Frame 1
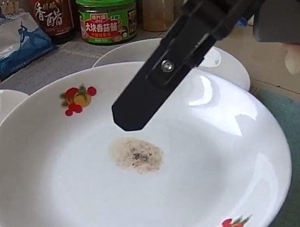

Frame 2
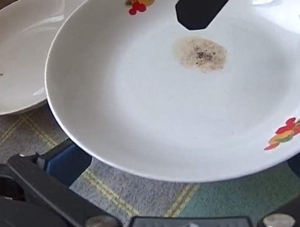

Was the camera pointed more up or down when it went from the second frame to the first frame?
up
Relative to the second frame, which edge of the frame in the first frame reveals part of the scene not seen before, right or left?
right
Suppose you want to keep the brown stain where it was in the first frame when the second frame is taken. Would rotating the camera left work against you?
yes
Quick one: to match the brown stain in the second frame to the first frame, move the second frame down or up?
down
